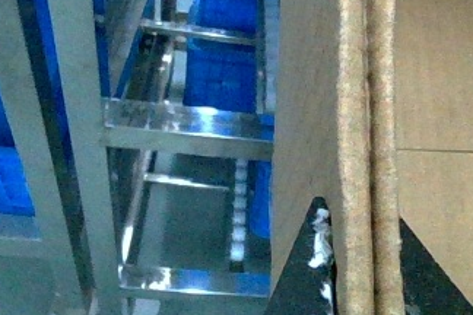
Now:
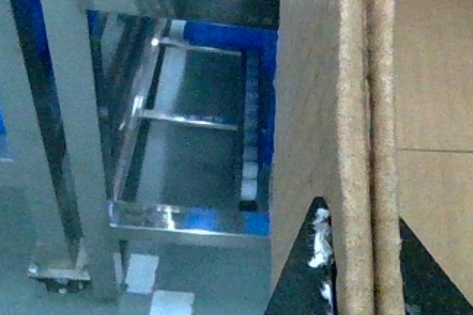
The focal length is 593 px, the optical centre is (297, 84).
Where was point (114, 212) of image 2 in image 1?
[123, 274]
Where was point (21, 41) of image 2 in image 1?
[53, 163]
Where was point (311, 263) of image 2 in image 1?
on the gripper
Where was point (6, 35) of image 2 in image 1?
[42, 160]
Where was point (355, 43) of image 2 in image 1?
moved
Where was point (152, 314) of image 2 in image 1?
out of view
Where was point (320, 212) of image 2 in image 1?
on the gripper
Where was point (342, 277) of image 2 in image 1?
on the gripper
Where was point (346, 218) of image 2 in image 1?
on the gripper
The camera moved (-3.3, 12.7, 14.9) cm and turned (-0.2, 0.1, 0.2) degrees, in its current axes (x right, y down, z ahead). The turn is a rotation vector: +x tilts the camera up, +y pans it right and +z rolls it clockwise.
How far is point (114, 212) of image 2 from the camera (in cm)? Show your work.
Same point in image 1: (123, 274)
Lens distortion: small
Corrected for the turn = (123, 274) rotated by (0.2, -0.1, -0.2) degrees = (123, 272)
Parallax in y = 272 - 212 = 60 px
Pixels from centre = 272 - 84 = 188 px
Depth = (focal length · move down - pixels from centre · move ahead) / parallax = (593 · 12.7 - 188 · 14.9) / 60 = (7531.1 - 2801.2) / 60 = 4729.9 / 60 = 78.8 cm
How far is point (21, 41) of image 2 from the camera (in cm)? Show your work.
Same point in image 1: (53, 163)
Lens distortion: small
Corrected for the turn = (53, 163) rotated by (0.2, -0.1, -0.2) degrees = (52, 162)
Parallax in y = 162 - 41 = 121 px
Pixels from centre = 162 - 84 = 78 px
Depth = (focal length · move down - pixels from centre · move ahead) / parallax = (593 · 12.7 - 78 · 14.9) / 121 = (7531.1 - 1162.2) / 121 = 6368.9 / 121 = 52.6 cm
